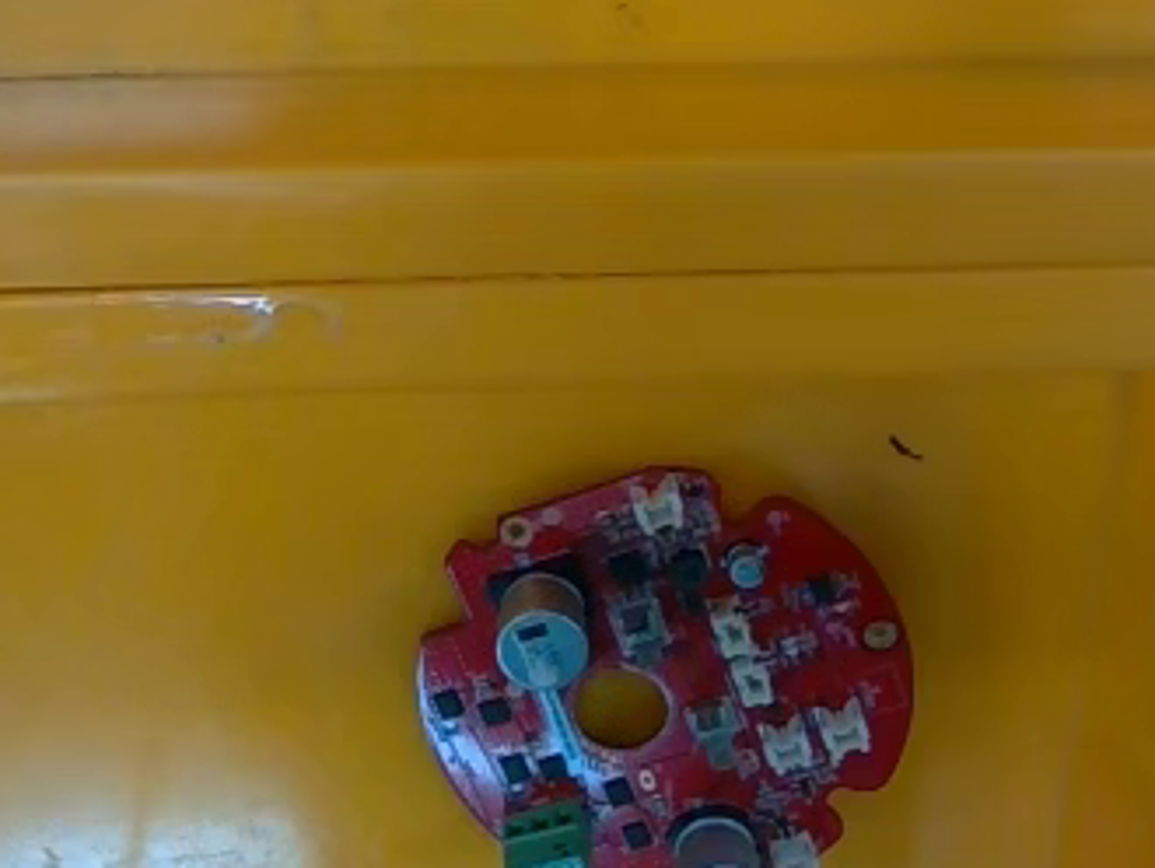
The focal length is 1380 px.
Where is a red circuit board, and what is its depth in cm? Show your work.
Pixel: (771, 663)
Opposite edges: (438, 756), (895, 609)
Apparent span = sqrt((895 - 438)**2 + (756 - 609)**2) = 480 px
Real span ~ 9.0 cm
Distance from the camera = focal length * real span / apparent span = 1380 * 9.0 / 480 = 25.9 cm
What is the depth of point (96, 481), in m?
0.250
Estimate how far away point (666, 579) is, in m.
0.251
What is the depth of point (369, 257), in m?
0.177
